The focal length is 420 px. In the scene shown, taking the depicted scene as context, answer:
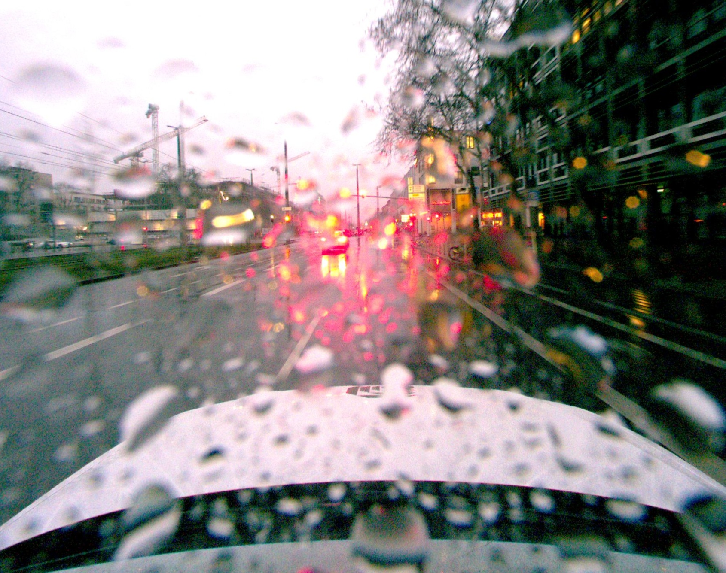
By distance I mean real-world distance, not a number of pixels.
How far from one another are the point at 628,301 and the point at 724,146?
1315 cm

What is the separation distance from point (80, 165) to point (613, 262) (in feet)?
63.1

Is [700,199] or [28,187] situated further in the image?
[28,187]

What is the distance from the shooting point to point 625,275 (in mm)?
11308

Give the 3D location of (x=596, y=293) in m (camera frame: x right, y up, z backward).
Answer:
(5.08, -0.14, -9.08)

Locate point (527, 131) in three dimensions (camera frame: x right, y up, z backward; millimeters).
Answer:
(6799, 6337, -16439)

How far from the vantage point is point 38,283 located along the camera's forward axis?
491 inches

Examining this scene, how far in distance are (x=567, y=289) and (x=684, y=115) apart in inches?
495

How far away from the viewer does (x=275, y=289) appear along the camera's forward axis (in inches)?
2018

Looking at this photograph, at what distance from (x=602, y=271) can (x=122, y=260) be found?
22.1 metres

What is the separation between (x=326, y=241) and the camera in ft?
95.4

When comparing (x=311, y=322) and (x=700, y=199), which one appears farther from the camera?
(x=700, y=199)

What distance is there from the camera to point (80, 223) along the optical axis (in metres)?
50.3

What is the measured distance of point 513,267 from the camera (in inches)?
643

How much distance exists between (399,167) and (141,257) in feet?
107

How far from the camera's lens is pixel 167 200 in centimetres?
4511

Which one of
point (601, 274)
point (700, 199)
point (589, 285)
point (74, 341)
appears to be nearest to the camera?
point (74, 341)

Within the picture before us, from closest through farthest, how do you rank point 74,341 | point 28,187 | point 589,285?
point 74,341
point 589,285
point 28,187

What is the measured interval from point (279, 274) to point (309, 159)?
14.3 m

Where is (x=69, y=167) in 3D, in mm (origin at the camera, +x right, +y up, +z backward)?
(-10716, 4296, -15012)

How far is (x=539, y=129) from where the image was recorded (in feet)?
53.0

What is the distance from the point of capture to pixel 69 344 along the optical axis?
608 cm

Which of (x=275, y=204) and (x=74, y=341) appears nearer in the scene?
(x=74, y=341)
